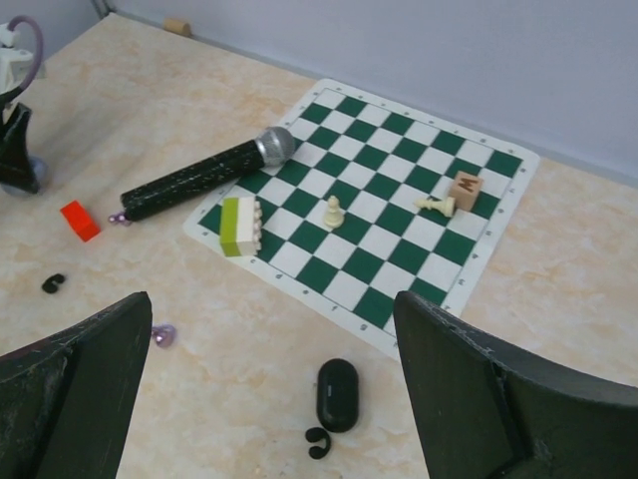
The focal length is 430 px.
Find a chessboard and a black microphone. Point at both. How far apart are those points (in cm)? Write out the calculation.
Chessboard: at (382, 155), depth ~ 57.5 cm
Black microphone: at (267, 150), depth ~ 54.7 cm
Gap across the image ~ 15.2 cm
Depth gap = 57.5 - 54.7 = 2.8 cm
Total distance = sqrt(gap across the image**2 + depth gap**2) = sqrt(15.2**2 + 2.8**2) = 15.5 cm
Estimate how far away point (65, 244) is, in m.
0.551
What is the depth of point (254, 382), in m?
0.432
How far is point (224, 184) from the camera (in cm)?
57.4
